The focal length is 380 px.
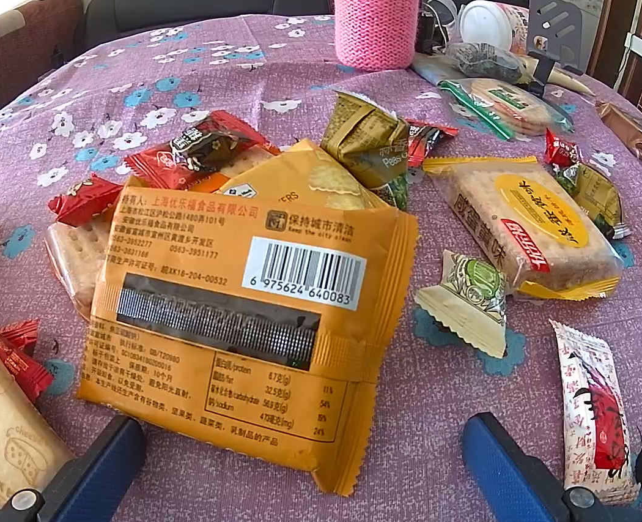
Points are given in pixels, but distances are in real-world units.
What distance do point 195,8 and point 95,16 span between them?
0.450 m

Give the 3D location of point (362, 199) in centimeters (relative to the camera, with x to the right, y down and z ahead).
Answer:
(1.6, -2.4, 14.3)

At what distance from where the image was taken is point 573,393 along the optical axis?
0.344 feet

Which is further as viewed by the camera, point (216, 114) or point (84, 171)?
point (84, 171)

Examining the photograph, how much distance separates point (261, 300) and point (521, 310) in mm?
111

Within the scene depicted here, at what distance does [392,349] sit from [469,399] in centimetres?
3.3

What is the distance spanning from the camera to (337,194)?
13.9 centimetres

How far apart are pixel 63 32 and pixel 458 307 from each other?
6.043 ft

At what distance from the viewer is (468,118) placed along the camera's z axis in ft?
0.876

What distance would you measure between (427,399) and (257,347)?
61 mm

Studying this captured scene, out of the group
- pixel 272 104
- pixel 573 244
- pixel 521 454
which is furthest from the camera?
pixel 272 104

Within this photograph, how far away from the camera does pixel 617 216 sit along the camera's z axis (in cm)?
16.4

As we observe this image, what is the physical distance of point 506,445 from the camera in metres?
0.081

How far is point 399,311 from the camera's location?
0.103 m

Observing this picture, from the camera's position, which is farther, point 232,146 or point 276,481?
point 232,146

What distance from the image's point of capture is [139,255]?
0.102 m

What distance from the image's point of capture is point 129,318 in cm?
9.8

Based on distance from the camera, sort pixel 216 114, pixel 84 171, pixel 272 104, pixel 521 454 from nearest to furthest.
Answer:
pixel 521 454
pixel 216 114
pixel 84 171
pixel 272 104

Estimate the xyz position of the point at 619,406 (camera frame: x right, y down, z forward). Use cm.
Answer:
(11.4, 4.9, 10.1)

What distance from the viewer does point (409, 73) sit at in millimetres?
328

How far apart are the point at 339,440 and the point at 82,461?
69 mm

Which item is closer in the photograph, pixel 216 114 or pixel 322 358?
pixel 322 358

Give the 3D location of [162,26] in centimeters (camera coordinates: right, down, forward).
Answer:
(-57.8, -91.9, 114.9)
